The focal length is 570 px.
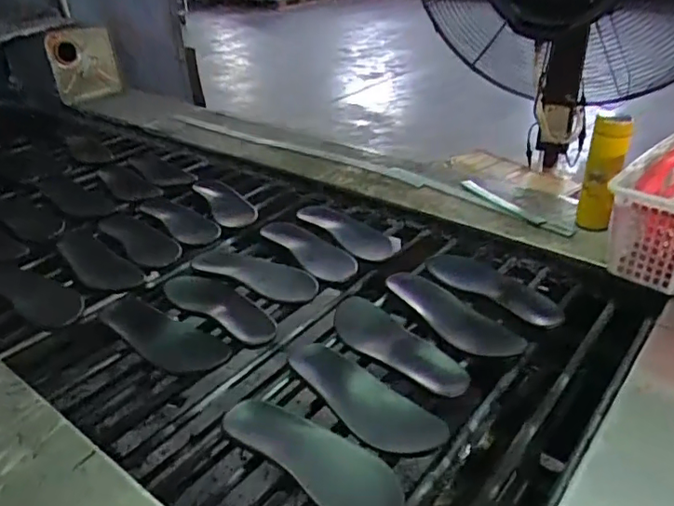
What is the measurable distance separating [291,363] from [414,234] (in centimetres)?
49.6

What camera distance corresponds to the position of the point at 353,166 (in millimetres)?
1351

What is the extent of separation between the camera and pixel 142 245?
1.208 m

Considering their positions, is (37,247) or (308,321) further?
(37,247)

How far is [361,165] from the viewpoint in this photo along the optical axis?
1360 millimetres

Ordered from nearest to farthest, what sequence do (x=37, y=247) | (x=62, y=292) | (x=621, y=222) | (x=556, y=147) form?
(x=621, y=222)
(x=62, y=292)
(x=37, y=247)
(x=556, y=147)

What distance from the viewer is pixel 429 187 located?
1.276 metres

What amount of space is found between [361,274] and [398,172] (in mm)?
361

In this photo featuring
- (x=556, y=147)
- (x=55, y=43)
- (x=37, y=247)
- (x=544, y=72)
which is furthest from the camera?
(x=55, y=43)

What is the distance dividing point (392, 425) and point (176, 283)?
516mm

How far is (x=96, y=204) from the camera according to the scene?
1.352 m

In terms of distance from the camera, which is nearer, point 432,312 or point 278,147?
point 432,312

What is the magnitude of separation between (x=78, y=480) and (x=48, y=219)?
30.12 inches

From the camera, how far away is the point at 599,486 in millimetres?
665

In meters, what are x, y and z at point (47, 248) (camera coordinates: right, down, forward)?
(-0.612, -0.009, 1.210)

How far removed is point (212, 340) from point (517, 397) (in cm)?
59.5

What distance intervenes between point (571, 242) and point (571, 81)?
64.3cm

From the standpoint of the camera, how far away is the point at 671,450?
2.356 feet

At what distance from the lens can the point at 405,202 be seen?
1229 mm

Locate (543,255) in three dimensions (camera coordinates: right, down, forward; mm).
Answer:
(382, 4, 1062)

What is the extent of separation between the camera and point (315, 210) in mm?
1242

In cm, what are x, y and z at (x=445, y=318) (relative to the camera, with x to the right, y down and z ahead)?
(17.8, 10.8, 94.1)

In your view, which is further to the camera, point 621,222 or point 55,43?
point 55,43
